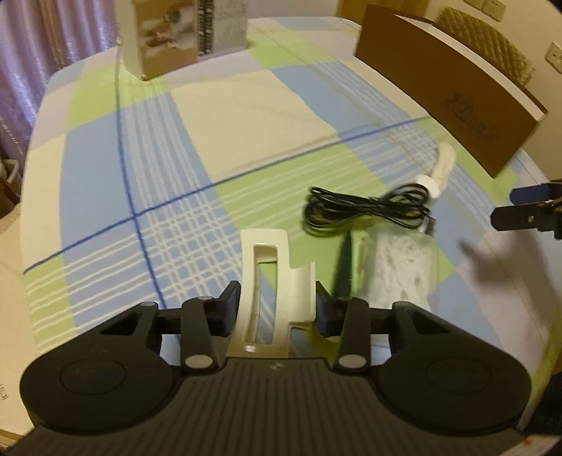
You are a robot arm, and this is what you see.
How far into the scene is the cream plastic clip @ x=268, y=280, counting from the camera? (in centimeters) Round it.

roughly 17 cm

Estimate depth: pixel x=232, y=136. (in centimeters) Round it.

roughly 25 cm

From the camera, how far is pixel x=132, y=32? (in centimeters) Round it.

roughly 23 cm

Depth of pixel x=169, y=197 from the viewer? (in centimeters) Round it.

roughly 21 cm

